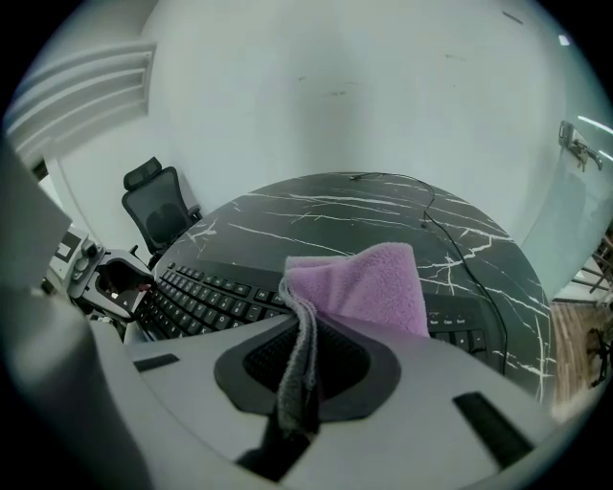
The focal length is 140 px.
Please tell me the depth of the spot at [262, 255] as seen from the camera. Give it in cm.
21.9 cm
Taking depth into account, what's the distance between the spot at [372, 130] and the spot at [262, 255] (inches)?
19.7 in
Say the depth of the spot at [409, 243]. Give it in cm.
19.2 cm
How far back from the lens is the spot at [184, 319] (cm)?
12.0 cm
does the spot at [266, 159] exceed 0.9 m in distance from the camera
no
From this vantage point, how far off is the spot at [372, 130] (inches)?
14.9 in
